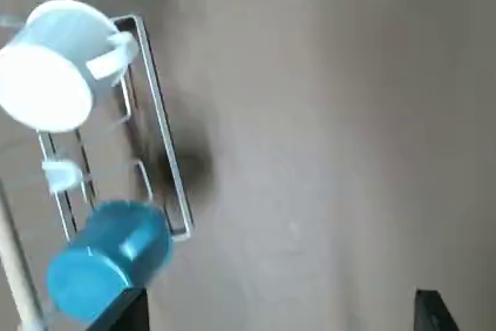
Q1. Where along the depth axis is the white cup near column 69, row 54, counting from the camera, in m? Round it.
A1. ~0.30 m.

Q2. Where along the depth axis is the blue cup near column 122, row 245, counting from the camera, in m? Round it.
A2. ~0.32 m.

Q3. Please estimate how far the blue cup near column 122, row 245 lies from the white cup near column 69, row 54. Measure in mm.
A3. ~136 mm.

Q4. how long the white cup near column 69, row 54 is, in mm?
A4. ~96 mm.

